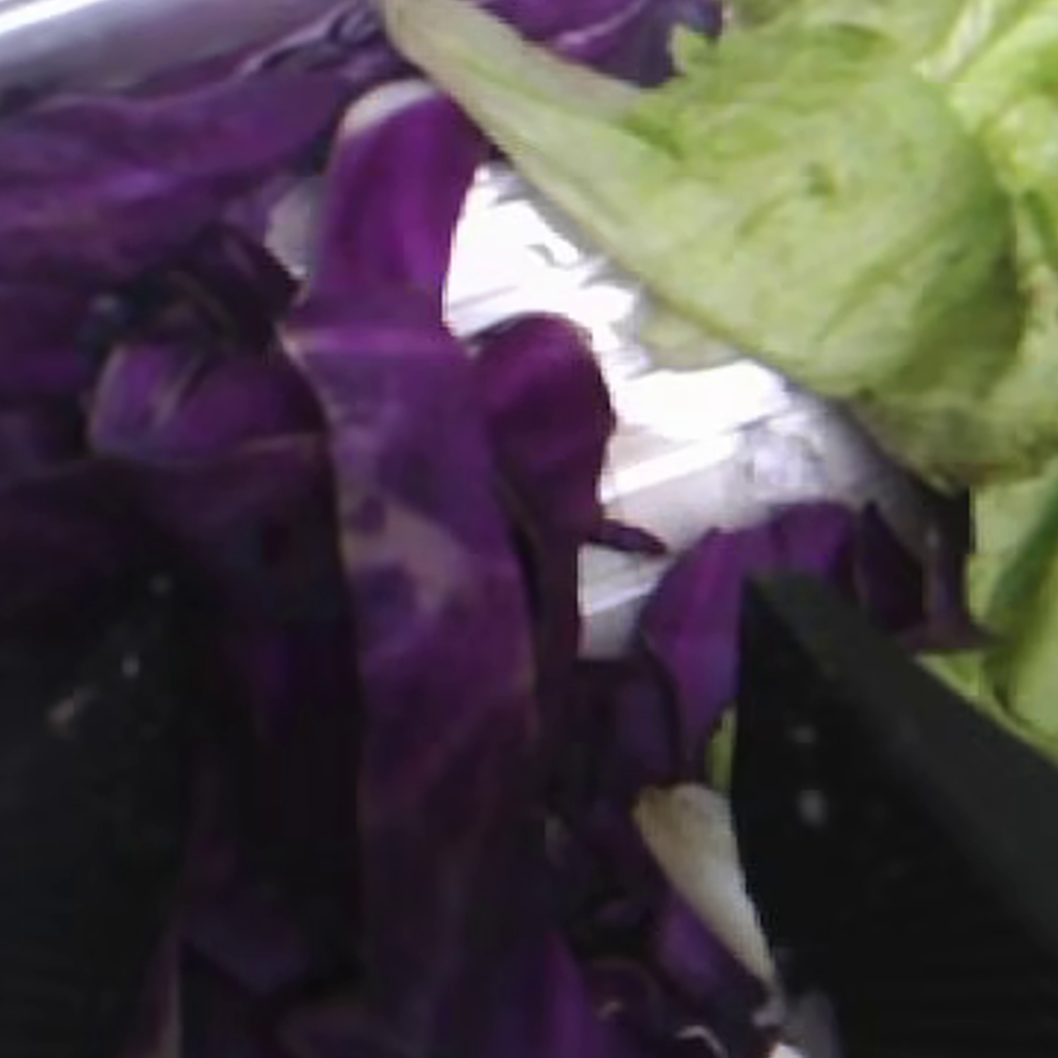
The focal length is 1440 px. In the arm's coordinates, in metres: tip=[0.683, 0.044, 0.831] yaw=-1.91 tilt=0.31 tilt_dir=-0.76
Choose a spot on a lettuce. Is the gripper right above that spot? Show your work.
Lettuce: pixel (1041, 237)
Where the gripper would land: (461, 668)
Gap right in the image ≈ 0.052 m
Gap up in the image ≈ 0.036 m
Image right, in the arm's axes = (cos(yaw), sin(yaw)) = (cos(-1.91), sin(-1.91)) = (-0.333, -0.943)
Image up, in the arm's axes = (-sin(yaw), cos(yaw)) = (0.943, -0.333)
Move = gap right × image right + gap up × image up = 0.052 × (-0.333, -0.943) + 0.036 × (0.943, -0.333) = (0.017, -0.061) m
Target = tip + move = (0.683, 0.044) + (0.017, -0.061) = (0.700, -0.017) m
Length of the move = √(0.017² + (-0.061)²) = 0.063 m
Lined up (within 0.02 m)? 0.063 ≥ 0.02, so no
